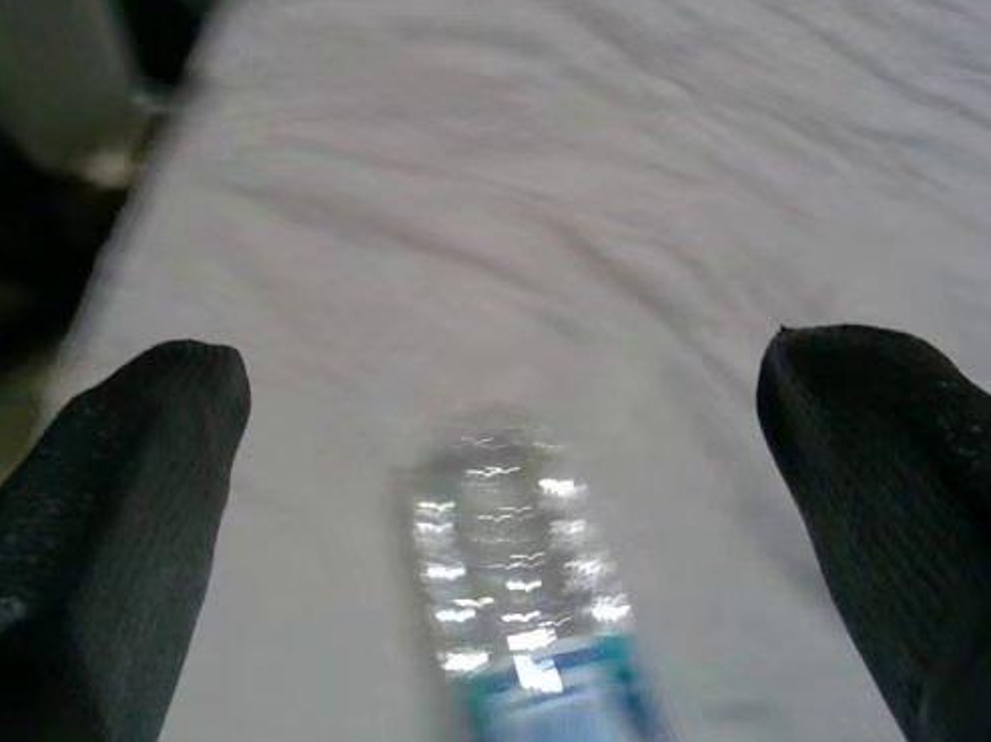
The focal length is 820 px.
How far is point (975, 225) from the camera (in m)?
0.346
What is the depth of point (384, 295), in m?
0.338
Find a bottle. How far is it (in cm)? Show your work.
Position in the image: (536, 624)
Edge pixels: (430, 645), (621, 591)
Span in the image = √((621 - 430)² + (645 - 591)²) = 198 px
Physical span ≈ 6.2 cm
Distance = focal length · physical span / span in the image = 820 · 6.2 / 198 = 25.7 cm
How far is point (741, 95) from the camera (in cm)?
40.2
